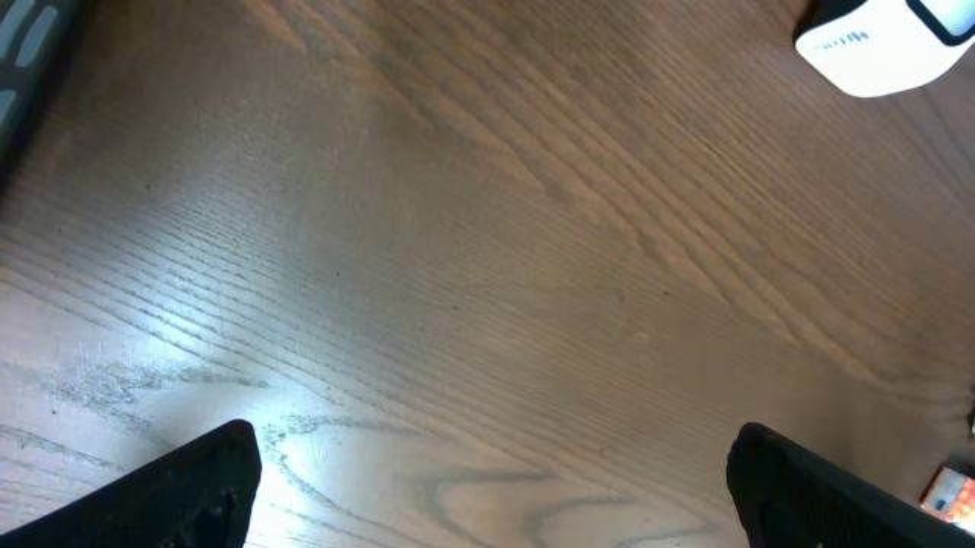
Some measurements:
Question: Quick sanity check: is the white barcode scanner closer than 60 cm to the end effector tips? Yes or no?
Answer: yes

